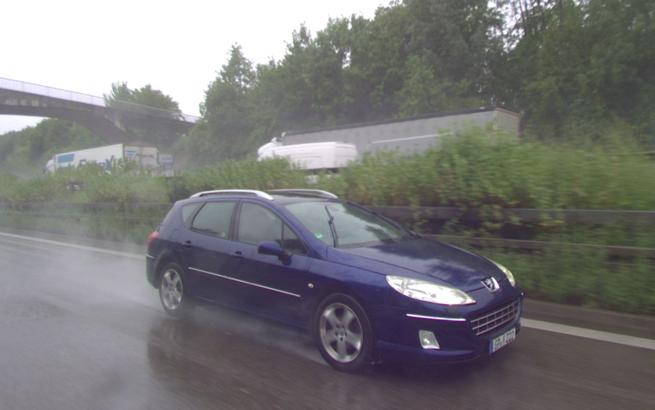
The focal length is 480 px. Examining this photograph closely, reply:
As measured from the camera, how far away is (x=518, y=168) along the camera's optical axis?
22.3 feet

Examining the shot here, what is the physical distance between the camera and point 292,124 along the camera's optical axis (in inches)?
1868

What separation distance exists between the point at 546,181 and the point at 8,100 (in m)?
50.9

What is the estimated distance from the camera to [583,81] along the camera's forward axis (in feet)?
89.7

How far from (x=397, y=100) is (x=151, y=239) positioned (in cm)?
3485

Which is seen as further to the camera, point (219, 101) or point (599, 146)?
point (219, 101)

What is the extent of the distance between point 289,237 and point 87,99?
177 feet

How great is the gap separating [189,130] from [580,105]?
52.6m

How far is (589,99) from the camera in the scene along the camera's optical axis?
2763 centimetres

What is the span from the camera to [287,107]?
44.5 meters

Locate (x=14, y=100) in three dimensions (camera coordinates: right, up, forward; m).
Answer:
(-29.51, 9.58, 45.26)

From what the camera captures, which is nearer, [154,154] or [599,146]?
[599,146]

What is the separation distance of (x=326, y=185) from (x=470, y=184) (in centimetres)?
438

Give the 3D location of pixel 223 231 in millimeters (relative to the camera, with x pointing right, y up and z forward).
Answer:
(-1552, -380, 7132)

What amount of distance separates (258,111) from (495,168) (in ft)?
142

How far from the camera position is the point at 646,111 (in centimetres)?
2741

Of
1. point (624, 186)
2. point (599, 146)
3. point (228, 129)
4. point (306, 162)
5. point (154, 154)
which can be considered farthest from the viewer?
point (228, 129)

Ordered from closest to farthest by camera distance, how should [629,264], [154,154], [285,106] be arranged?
[629,264], [154,154], [285,106]

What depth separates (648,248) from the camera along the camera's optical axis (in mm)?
5676

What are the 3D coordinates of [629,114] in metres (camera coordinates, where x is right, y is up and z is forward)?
(18.15, 5.25, 27.89)

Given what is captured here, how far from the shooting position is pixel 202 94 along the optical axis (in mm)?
59174

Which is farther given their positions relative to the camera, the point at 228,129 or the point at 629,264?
the point at 228,129

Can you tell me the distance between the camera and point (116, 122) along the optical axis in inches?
2193
